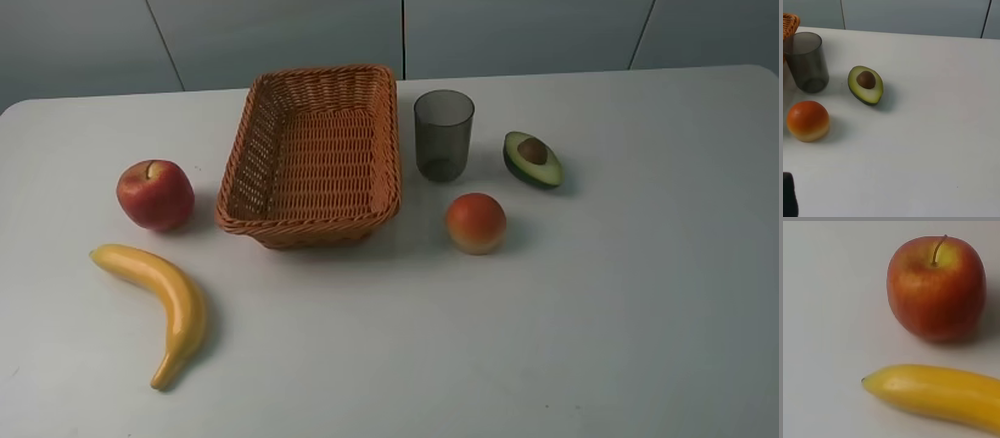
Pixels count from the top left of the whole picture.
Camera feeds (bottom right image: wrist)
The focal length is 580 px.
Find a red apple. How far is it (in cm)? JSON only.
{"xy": [937, 290], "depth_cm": 43.0}
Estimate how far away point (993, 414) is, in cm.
41.0
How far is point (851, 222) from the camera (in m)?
0.579
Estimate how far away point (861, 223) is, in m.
0.578
